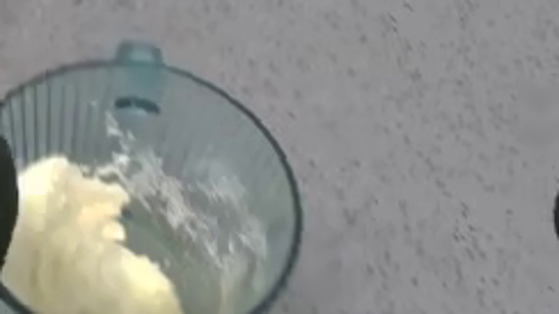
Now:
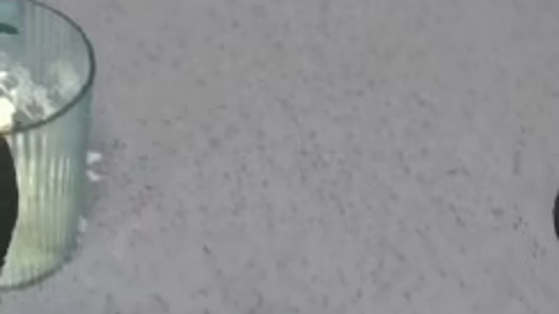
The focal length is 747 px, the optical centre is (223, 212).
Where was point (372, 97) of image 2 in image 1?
[529, 157]
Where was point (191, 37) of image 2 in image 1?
[311, 56]
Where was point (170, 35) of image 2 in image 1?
[285, 50]
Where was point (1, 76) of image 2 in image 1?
[119, 160]
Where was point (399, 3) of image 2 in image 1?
[549, 22]
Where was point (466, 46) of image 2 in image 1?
out of view
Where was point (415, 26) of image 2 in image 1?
out of view
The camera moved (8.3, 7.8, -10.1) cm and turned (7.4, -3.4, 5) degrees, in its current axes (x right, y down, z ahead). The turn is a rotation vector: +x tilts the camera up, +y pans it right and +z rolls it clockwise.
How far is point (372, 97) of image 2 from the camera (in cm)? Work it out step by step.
In image 1: (529, 157)
Lens distortion: small
Corrected for the turn = (529, 157) rotated by (-7.4, 3.4, -5) degrees = (579, 224)
Disparity in x = 579 − 372 = 207 px
Pixels from centre = 579 − 223 = 356 px
Depth = (focal length × move right − pixels from centre × move ahead) ÷ disparity = (747 × 8.3 − 356 × (-10.1)) ÷ 207 = (6200.1 − (-3595.6)) ÷ 207 = 9795.7 ÷ 207 = 47.3 cm
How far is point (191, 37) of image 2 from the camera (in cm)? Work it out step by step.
In image 1: (311, 56)
Lens distortion: small
Corrected for the turn = (311, 56) rotated by (-7.4, 3.4, -5) degrees = (345, 145)
Disparity in x = 345 − 191 = 154 px
Pixels from centre = 345 − 223 = 122 px
Depth = (focal length × move right − pixels from centre × move ahead) ÷ disparity = (747 × 8.3 − 122 × (-10.1)) ÷ 154 = (6200.1 − (-1232.2)) ÷ 154 = 7432.3 ÷ 154 = 48.3 cm
